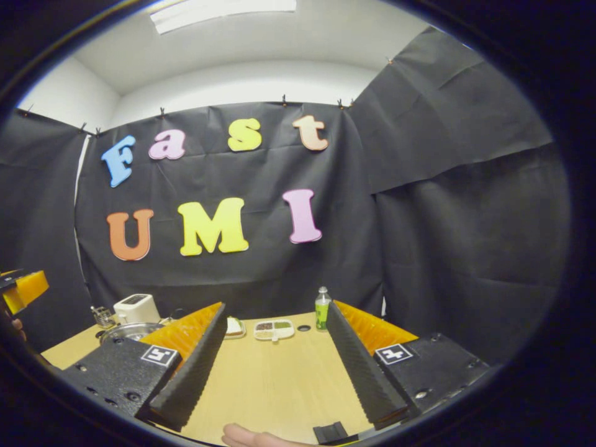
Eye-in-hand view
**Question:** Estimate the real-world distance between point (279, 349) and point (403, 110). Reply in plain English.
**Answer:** The distance is about 1.218 m.

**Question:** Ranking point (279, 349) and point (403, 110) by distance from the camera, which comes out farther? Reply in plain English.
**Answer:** I'd go with point (403, 110).

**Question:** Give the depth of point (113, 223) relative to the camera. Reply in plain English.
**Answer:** It's about 0.730 m away.

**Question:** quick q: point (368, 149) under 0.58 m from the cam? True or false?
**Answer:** false

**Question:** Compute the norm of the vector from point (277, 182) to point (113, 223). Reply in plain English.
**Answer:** I get 0.957 m.

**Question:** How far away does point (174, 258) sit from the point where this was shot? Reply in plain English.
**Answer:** Approximately 0.853 m.

